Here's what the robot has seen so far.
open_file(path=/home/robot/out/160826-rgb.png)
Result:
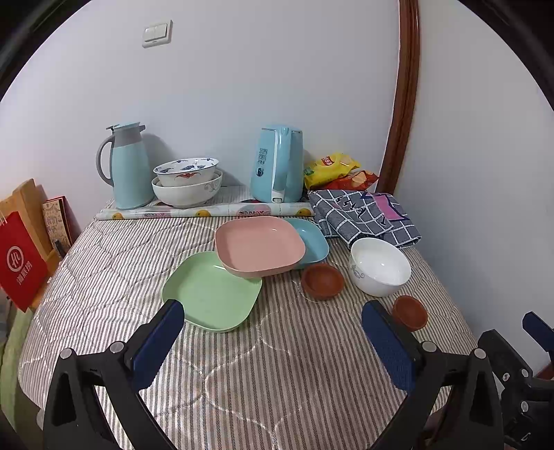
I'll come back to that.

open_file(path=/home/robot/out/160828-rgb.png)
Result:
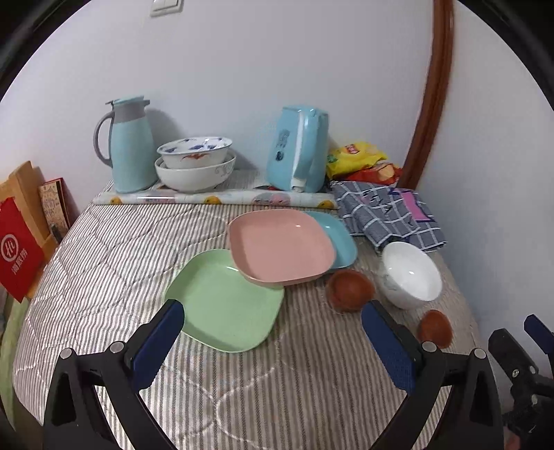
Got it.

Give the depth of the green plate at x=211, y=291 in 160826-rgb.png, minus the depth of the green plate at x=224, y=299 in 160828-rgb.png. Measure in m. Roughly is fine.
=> 0.05 m
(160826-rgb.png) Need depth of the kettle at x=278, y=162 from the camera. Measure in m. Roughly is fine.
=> 0.44 m
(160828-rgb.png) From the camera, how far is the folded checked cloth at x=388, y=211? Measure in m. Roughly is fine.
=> 0.43 m
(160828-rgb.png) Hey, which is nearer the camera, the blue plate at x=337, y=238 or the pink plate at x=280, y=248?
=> the pink plate
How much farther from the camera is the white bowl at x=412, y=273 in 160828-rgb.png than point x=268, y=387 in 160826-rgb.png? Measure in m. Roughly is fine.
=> 0.10 m
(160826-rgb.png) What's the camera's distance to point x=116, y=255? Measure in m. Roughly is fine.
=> 0.37 m
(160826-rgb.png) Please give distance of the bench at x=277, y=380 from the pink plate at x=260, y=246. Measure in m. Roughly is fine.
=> 0.23 m
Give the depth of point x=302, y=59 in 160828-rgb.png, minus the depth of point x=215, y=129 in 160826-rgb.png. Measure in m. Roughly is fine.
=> -0.15 m
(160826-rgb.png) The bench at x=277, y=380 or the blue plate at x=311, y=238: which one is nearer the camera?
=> the bench
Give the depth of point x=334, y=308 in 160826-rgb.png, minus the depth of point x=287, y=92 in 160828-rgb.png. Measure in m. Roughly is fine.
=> -0.14 m
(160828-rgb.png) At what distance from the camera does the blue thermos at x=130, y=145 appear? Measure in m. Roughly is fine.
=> 0.38 m
